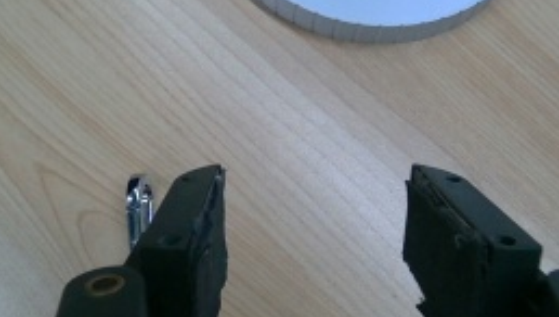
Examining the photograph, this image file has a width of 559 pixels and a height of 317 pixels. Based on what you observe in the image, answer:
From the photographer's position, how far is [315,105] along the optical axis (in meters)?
0.225

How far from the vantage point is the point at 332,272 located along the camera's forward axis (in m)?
0.204

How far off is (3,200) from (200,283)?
175 millimetres

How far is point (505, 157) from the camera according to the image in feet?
0.724

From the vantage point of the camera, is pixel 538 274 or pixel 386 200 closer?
pixel 538 274

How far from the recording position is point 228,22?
235 mm

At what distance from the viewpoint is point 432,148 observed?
0.725ft

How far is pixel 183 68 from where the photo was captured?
22.8 centimetres

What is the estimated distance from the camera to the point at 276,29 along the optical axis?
0.235m

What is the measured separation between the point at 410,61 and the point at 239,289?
135 mm

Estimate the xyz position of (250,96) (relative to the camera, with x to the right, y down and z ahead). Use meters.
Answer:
(-0.014, -0.029, 0.225)

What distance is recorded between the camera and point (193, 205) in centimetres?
8.5

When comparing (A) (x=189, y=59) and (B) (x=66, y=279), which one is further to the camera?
(A) (x=189, y=59)

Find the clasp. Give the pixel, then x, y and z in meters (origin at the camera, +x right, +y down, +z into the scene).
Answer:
[137,207], at (-0.058, 0.020, 0.193)

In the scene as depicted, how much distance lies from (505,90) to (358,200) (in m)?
0.092

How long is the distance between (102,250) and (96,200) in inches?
0.89

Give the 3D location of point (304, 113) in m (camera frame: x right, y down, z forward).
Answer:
(0.012, -0.021, 0.224)
